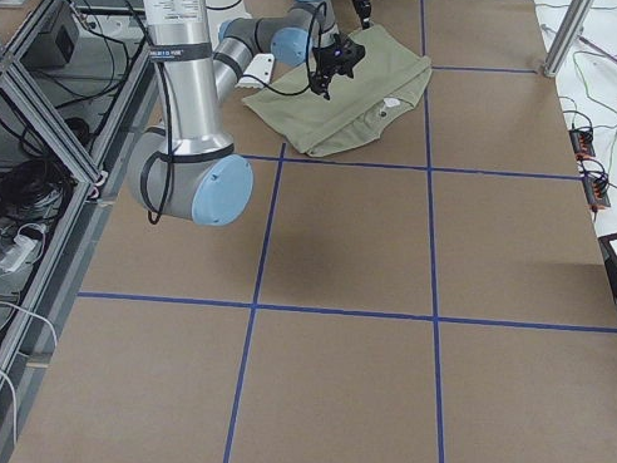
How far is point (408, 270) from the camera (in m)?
1.07
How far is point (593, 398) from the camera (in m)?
0.91
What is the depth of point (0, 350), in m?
1.65
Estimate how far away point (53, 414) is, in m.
0.90
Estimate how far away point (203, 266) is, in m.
1.07
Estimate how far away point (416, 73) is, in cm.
143.9
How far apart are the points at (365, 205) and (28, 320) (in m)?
1.45
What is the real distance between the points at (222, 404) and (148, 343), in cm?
20.8
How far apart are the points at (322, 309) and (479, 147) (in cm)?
62.1
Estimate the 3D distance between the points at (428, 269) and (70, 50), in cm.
241.9
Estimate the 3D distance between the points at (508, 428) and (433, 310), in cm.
25.8
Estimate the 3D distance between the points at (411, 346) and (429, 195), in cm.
38.7
